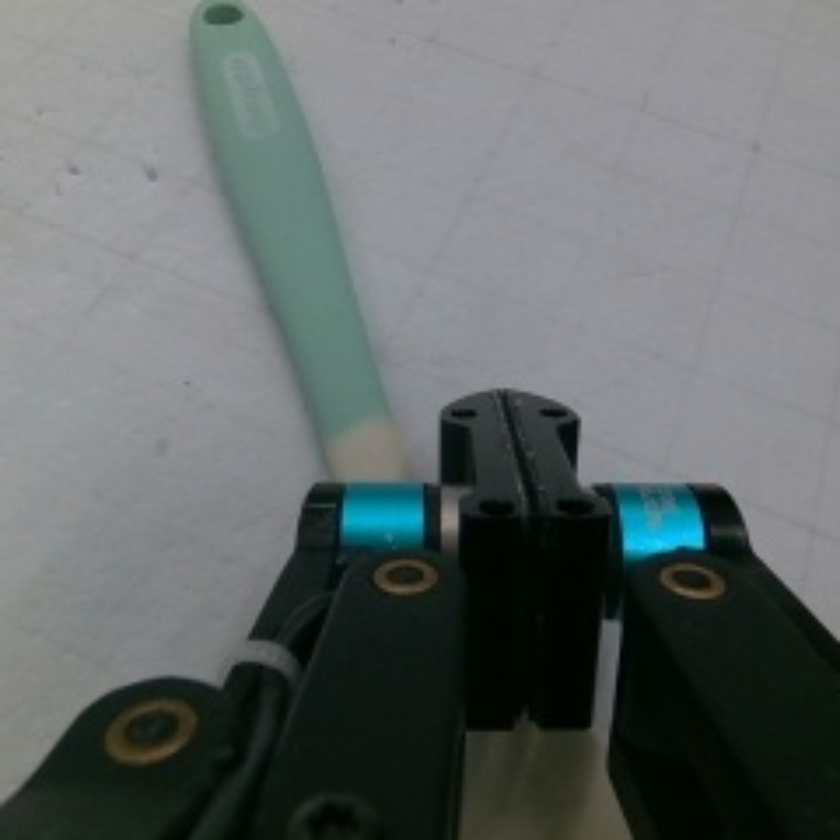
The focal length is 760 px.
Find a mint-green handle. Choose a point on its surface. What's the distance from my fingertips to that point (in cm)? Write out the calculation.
Where the fingertips would meet: pixel (491, 469), depth ~ 11.4 cm
Mint-green handle: pixel (250, 103), depth ~ 14.4 cm
Ahead = object depth - fingertip depth = 14.4 - 11.4 = 3.0 cm
Right of the fingertips ~ -4.3 cm
Down from the fingertips ~ -6.8 cm
Distance = sqrt(ahead**2 + right**2 + down**2) = sqrt(3.0**2 + (-4.3)**2 + (-6.8)**2) = 8.6 cm
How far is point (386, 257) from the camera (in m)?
0.135
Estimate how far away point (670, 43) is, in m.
0.171
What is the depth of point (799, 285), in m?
0.139
